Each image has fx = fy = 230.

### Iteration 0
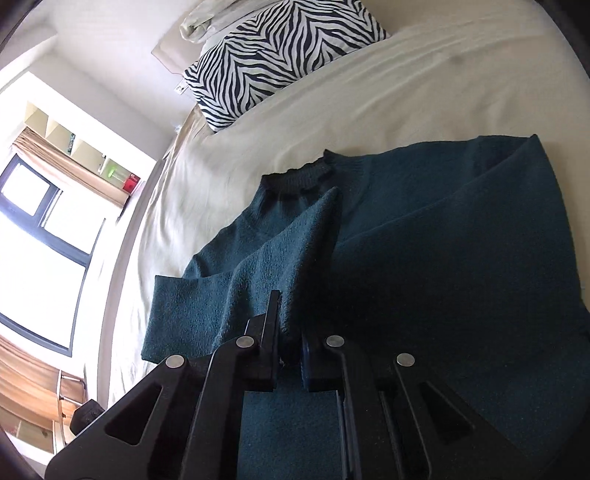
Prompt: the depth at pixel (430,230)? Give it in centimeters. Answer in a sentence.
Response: I'd estimate 15.0 centimetres.

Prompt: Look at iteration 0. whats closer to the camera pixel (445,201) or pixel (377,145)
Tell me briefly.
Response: Pixel (445,201), I think.

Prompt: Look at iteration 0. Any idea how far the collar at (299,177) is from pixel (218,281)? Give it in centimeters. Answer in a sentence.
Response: It's about 15.4 centimetres.


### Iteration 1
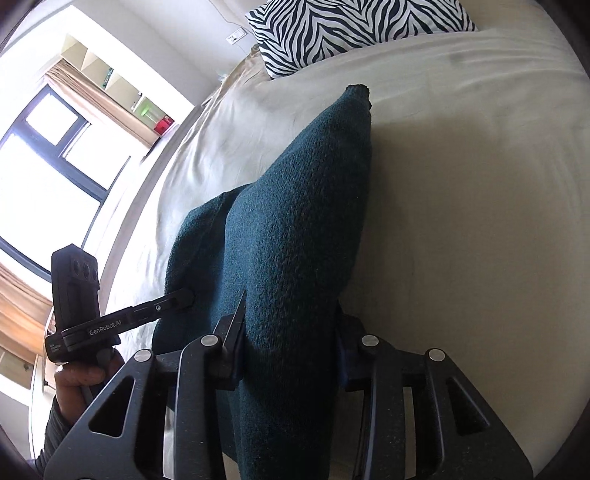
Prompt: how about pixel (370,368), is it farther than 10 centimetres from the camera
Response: no


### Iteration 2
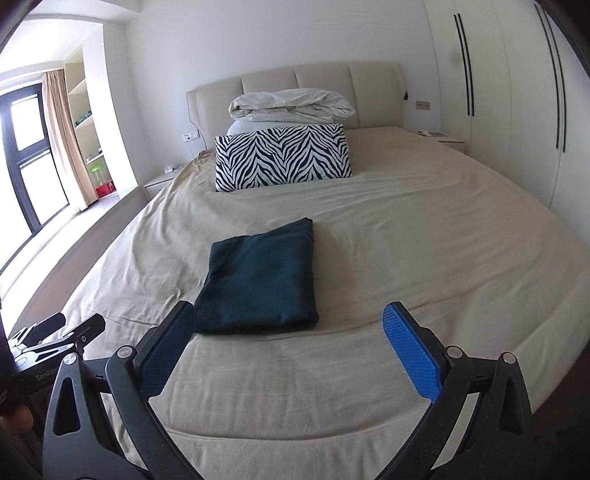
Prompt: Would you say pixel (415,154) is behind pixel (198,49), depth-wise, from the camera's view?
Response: no

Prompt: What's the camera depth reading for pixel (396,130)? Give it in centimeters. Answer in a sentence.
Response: Pixel (396,130) sits about 156.5 centimetres away.

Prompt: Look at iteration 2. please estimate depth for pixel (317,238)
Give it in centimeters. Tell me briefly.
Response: Close to 58.2 centimetres.

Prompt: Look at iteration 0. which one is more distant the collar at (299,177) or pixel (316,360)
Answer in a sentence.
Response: It would be the collar at (299,177).

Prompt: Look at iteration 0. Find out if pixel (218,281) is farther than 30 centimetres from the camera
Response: no

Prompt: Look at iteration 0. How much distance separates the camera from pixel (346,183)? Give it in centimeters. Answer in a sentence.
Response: It's 22.5 centimetres away.

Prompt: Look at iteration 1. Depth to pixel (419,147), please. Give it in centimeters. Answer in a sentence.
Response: That's 17.7 centimetres.

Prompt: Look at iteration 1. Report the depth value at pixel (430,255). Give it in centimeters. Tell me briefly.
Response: Around 13.6 centimetres.

